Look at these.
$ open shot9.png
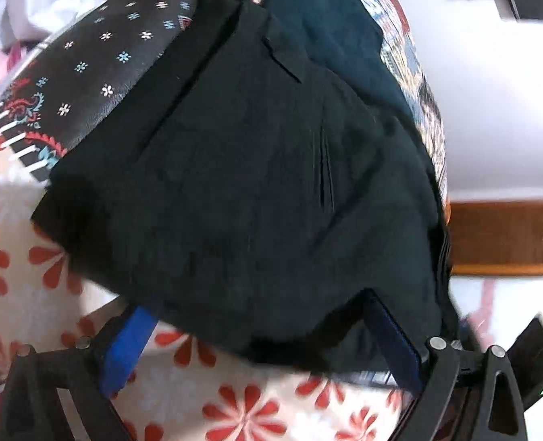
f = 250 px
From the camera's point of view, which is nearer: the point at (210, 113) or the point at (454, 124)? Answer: point at (210, 113)
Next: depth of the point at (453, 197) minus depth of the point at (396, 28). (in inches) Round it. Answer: 65
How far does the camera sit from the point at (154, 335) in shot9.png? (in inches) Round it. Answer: 4
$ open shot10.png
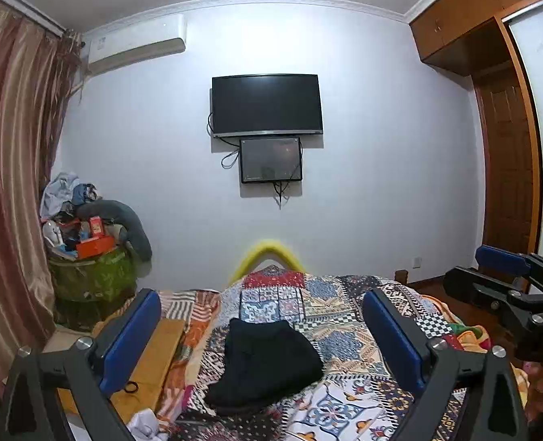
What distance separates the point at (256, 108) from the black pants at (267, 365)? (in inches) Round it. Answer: 59
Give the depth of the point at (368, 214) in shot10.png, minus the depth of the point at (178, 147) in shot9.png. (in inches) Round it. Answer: 66
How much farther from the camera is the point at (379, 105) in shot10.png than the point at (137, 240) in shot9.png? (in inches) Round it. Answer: 61
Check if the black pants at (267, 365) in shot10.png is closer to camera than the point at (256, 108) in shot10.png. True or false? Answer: true
